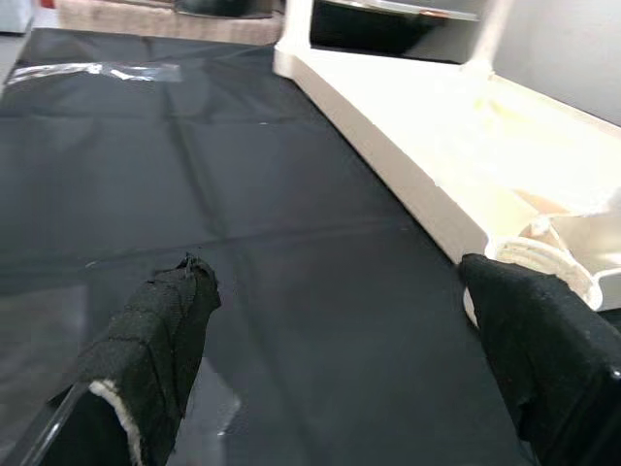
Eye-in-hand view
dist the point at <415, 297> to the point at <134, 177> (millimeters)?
199
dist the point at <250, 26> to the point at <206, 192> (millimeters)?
862
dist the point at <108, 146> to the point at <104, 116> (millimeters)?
59
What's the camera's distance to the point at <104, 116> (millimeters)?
336
